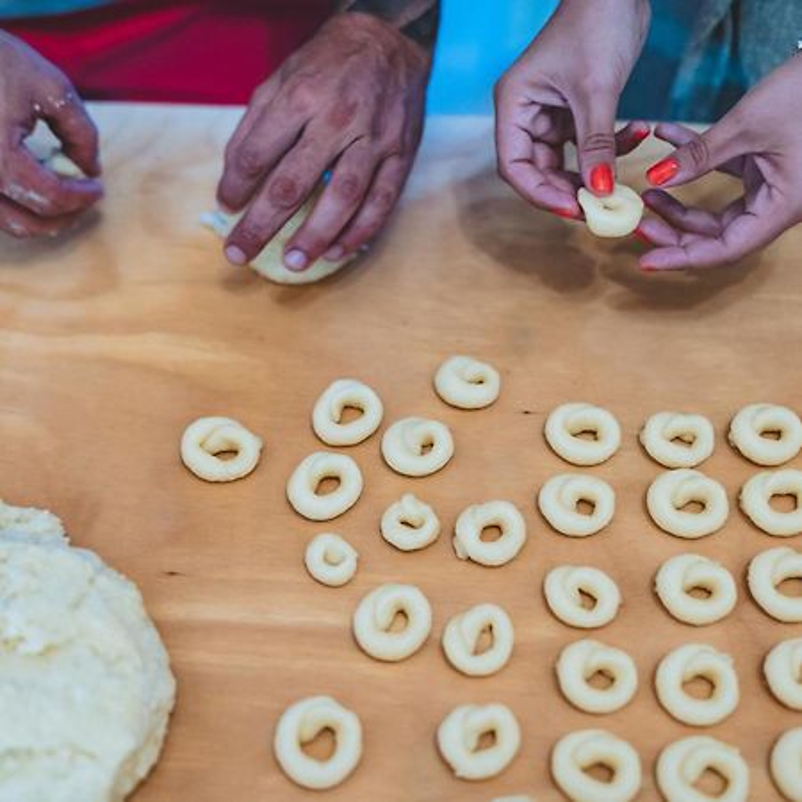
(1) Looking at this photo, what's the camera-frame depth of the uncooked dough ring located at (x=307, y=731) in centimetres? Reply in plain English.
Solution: About 79.5 cm.
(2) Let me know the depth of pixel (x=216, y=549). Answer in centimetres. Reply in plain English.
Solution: I'd say 86.5 cm.
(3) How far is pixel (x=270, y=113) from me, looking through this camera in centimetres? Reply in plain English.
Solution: Around 94.3 cm.
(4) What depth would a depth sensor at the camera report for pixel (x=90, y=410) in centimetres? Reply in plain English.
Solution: Its depth is about 92.5 cm.
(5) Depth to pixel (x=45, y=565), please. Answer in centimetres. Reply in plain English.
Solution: That's 81.0 cm.
